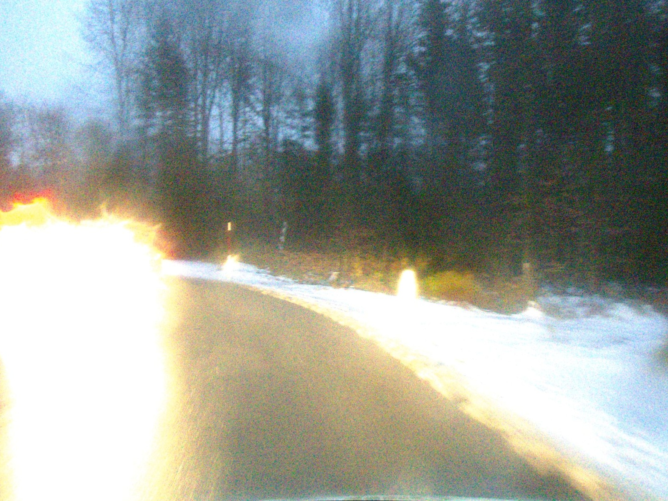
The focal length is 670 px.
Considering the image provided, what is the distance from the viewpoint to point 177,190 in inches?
1749

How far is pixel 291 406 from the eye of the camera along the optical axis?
6.83 metres

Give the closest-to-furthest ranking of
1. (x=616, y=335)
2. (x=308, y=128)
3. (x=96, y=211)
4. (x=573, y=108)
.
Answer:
(x=616, y=335) < (x=573, y=108) < (x=96, y=211) < (x=308, y=128)

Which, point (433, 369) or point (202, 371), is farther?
point (202, 371)

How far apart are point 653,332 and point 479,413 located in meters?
12.7

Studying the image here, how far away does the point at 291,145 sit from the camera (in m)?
59.0

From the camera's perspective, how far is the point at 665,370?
9939 millimetres

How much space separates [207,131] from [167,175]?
5437 millimetres

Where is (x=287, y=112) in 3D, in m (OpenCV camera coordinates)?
(-4.15, -11.61, 59.90)

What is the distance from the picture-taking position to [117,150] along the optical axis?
56.2m

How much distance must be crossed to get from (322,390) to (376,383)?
0.65 metres

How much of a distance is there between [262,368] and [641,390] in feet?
16.9

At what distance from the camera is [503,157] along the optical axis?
29.7m

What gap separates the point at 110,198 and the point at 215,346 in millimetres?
47128

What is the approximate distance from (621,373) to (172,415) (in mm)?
7000

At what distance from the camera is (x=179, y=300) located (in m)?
19.8

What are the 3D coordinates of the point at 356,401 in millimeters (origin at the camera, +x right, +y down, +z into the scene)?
(230, 1450, 6824)

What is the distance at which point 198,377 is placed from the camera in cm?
824

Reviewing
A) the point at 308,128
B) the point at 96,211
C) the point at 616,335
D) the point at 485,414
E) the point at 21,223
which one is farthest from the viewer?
the point at 308,128

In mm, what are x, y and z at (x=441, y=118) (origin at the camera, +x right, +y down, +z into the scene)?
(4450, -5229, 27831)

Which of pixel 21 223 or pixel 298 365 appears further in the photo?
pixel 21 223

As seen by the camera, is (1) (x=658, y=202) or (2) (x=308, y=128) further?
(2) (x=308, y=128)

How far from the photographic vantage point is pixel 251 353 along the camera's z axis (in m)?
9.87
